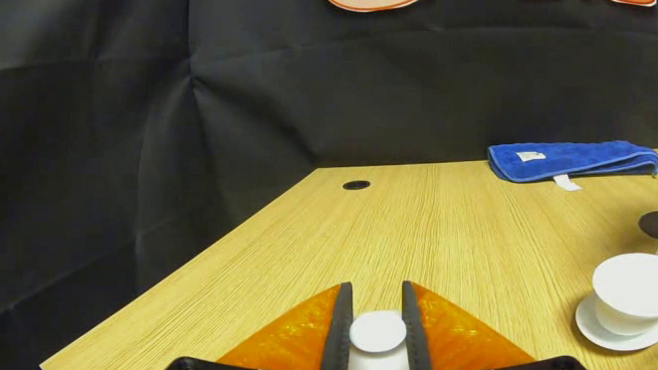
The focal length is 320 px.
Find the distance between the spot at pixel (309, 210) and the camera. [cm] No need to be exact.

55

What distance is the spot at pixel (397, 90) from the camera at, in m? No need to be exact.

0.64

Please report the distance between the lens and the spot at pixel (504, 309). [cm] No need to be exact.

23

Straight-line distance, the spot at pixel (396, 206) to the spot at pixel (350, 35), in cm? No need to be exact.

42

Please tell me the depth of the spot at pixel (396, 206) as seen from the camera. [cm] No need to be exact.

52

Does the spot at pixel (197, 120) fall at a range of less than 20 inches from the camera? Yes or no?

No

